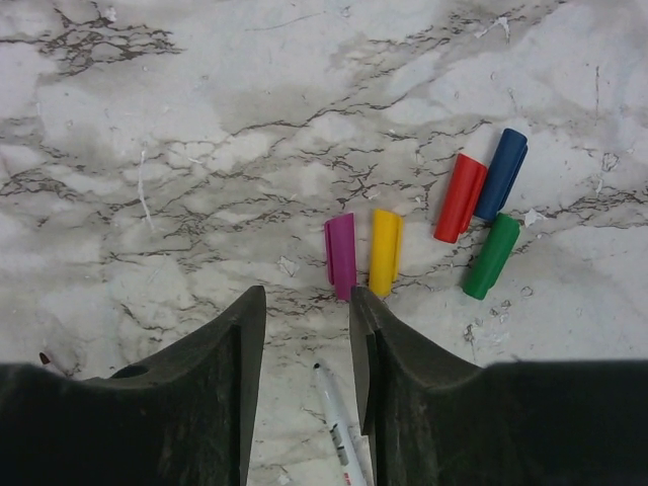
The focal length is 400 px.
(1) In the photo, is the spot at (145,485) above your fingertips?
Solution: No
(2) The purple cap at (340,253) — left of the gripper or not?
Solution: No
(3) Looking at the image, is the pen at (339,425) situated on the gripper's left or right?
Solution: Right
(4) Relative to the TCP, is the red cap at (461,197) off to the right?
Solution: Yes
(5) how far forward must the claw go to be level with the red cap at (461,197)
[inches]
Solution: Approximately 2 inches
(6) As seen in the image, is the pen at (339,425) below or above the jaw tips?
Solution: Below
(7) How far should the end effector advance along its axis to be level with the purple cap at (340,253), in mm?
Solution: Approximately 38 millimeters
